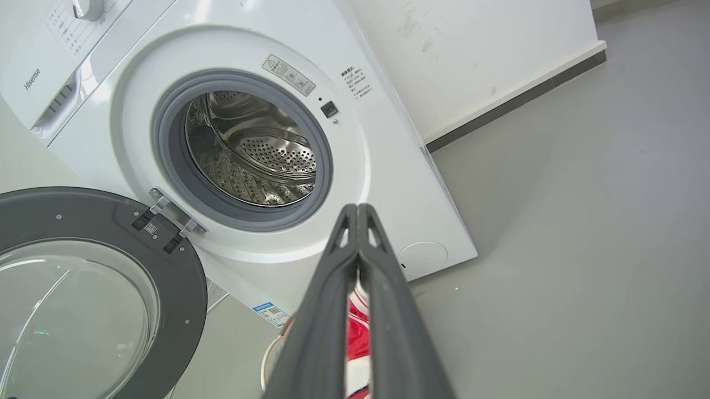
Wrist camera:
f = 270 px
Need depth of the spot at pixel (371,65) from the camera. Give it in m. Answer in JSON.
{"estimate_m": 0.401}

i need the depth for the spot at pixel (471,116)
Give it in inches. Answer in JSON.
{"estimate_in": 40.2}

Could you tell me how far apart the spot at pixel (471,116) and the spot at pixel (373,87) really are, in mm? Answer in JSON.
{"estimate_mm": 744}

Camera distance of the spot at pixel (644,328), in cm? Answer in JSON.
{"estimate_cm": 39.2}

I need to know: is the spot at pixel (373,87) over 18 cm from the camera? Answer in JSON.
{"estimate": true}

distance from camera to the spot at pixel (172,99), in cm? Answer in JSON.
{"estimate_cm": 46.2}

